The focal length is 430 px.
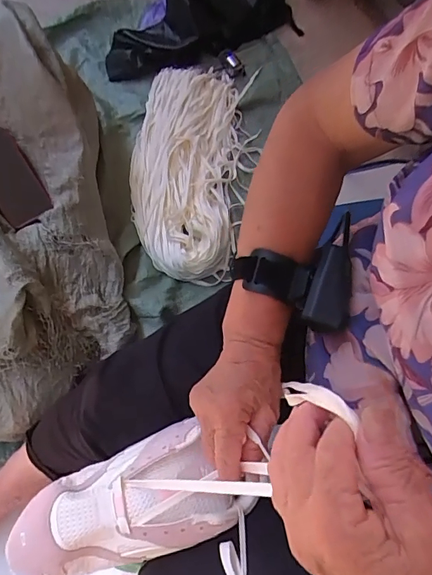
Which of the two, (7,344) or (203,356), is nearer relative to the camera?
(203,356)

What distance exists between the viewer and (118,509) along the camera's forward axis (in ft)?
1.21

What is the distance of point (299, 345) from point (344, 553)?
23.7 cm

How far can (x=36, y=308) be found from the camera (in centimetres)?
64.3

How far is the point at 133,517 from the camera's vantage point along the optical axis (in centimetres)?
36.7

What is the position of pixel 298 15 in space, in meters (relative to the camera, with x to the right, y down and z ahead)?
(0.208, -0.694, 1.091)

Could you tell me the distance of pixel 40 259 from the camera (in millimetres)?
701

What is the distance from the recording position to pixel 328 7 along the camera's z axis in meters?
1.12

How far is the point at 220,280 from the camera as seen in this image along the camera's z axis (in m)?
0.85

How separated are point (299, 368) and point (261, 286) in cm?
11.4

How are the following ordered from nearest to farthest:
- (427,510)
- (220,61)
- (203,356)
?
(427,510), (203,356), (220,61)

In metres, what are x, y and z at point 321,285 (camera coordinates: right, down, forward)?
(0.085, -0.001, 0.350)

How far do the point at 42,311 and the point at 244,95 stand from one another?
711 mm

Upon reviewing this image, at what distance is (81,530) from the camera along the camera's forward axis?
0.35 meters

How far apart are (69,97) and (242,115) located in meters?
0.41

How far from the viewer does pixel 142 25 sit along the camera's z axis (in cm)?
116.2

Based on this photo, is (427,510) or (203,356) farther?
(203,356)

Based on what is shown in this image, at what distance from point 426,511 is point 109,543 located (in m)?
0.29

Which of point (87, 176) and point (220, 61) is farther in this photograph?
point (220, 61)

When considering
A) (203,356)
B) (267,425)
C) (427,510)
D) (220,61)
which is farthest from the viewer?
(220,61)

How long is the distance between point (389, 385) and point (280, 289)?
10.9 centimetres

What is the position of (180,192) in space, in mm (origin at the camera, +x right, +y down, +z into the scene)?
(-74, -199, 882)

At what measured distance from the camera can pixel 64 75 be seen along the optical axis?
76.4 centimetres
